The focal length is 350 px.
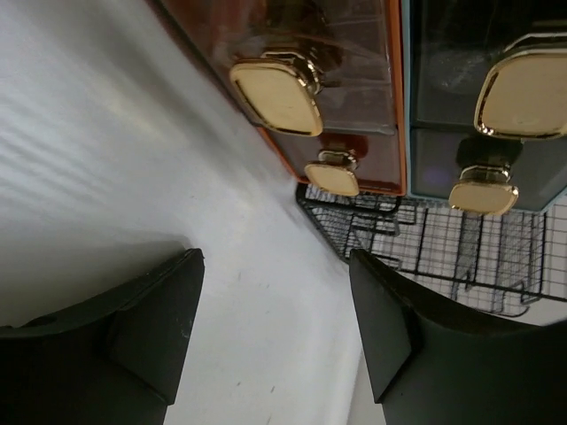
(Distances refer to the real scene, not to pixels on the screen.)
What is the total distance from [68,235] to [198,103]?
0.234ft

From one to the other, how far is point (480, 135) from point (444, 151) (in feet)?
0.060

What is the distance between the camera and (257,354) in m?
0.234

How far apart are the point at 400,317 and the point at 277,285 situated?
0.172 meters

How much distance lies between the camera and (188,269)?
130 millimetres

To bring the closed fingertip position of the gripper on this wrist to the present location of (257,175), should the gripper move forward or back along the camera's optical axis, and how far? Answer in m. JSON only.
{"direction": "forward", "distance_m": 0.045}

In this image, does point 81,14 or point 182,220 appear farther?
point 182,220

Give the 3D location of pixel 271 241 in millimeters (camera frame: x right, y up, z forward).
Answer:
(-9, -16, 228)

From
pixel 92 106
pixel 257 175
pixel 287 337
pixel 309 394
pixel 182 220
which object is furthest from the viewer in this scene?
pixel 309 394

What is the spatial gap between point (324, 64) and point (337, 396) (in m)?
0.584

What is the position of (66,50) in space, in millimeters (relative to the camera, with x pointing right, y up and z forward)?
(-56, 43, 87)

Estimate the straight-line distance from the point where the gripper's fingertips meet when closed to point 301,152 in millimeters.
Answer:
67

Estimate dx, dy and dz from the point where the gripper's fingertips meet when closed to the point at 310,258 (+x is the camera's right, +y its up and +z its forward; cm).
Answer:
(2.8, -2.1, 16.4)

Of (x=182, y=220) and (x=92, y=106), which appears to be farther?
(x=182, y=220)

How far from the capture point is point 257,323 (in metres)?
0.226

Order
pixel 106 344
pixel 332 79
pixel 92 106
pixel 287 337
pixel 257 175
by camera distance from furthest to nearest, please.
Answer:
1. pixel 287 337
2. pixel 257 175
3. pixel 332 79
4. pixel 92 106
5. pixel 106 344

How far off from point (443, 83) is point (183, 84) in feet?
0.298

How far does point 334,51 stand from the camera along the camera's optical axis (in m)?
0.105

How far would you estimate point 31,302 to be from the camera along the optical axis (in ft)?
0.292

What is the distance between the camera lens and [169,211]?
133 mm

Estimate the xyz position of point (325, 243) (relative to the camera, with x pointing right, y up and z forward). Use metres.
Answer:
(0.041, -0.027, 0.358)

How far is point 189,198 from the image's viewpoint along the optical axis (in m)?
0.142

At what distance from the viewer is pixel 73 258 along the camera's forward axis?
98 millimetres

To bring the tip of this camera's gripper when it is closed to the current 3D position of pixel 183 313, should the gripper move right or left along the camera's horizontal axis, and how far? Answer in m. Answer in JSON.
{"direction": "left", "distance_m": 0.031}

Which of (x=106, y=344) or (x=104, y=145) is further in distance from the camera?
(x=104, y=145)

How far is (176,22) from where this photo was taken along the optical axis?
0.120 metres

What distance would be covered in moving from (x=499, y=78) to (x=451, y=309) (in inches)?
2.36
